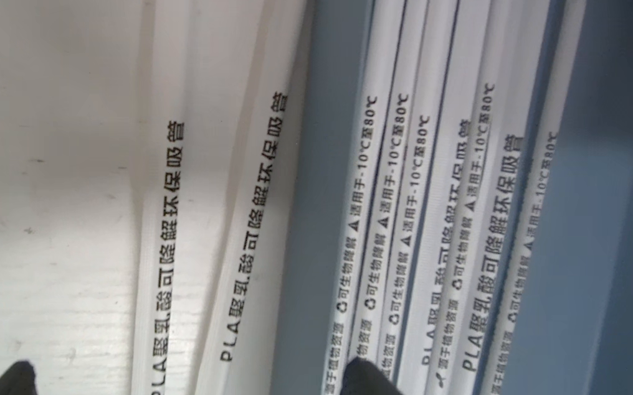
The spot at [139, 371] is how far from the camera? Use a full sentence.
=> The spot at [139, 371] sits 14.2 centimeters from the camera.
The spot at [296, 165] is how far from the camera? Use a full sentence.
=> The spot at [296, 165] sits 15.3 centimeters from the camera.
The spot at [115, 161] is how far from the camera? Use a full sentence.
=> The spot at [115, 161] sits 12.2 centimeters from the camera.
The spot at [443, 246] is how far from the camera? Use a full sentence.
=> The spot at [443, 246] sits 18.8 centimeters from the camera.
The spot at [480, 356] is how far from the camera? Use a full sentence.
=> The spot at [480, 356] sits 21.2 centimeters from the camera.
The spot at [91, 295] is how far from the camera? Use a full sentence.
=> The spot at [91, 295] sits 12.8 centimeters from the camera.
